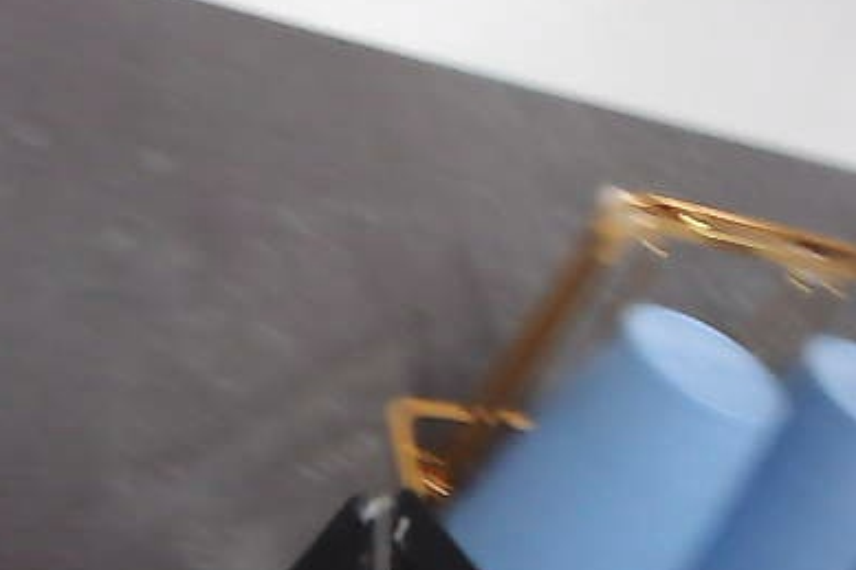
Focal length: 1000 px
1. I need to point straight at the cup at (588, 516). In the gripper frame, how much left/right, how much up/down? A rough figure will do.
7 cm right; 11 cm down
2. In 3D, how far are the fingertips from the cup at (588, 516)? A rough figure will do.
22 cm
